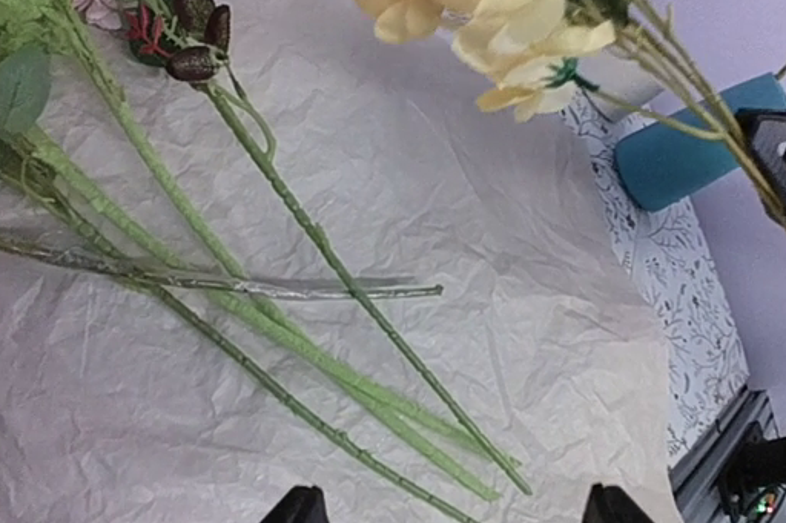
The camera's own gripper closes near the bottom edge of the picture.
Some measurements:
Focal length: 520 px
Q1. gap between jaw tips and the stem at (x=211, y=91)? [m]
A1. 0.231 m

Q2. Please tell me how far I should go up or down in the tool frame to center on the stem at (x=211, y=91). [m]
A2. 0.056 m up

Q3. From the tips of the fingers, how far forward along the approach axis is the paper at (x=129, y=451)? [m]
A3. 0.056 m

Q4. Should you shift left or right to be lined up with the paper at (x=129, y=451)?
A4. Left

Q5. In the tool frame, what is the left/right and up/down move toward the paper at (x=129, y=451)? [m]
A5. 0.131 m to the left / 0.061 m down

